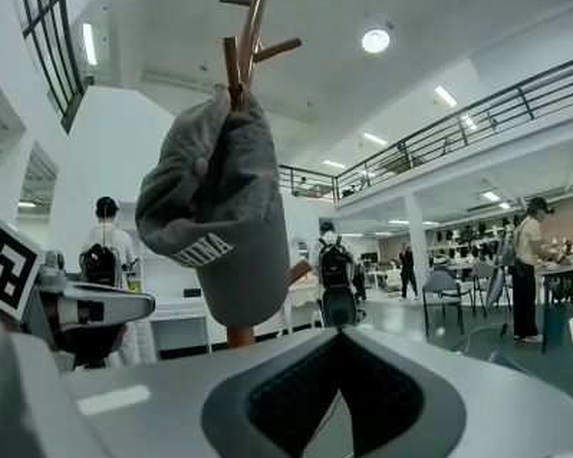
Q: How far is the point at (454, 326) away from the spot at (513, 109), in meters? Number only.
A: 3.67
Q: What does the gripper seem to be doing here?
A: It seems to be hanging a cap on a wooden rack or taking it off.
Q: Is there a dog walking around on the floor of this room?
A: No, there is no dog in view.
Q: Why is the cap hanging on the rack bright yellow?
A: The cap is not bright yellow; it is dark grey.
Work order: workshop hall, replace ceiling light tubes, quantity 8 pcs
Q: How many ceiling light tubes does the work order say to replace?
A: 8 pcs
